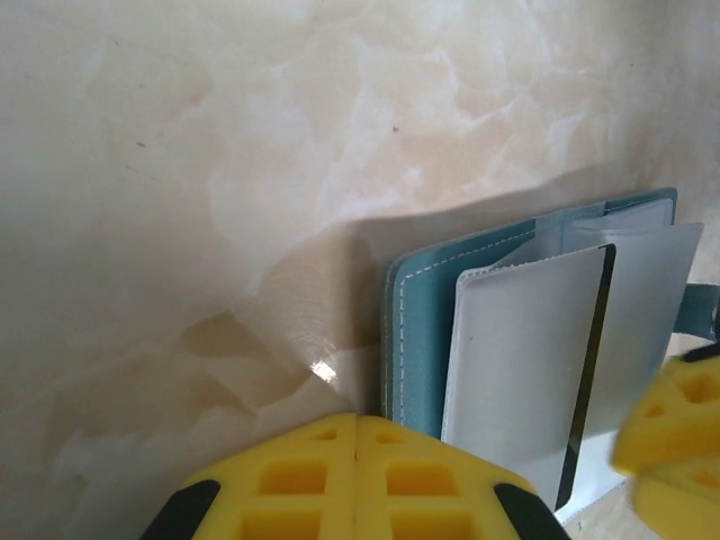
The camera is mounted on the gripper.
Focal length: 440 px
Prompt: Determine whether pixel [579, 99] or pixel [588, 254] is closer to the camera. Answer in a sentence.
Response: It looks like pixel [588, 254] is nearer.

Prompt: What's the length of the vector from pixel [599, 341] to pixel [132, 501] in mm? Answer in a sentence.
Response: I get 119 millimetres.

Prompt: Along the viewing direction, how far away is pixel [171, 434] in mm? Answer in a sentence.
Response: It's 70 millimetres away.

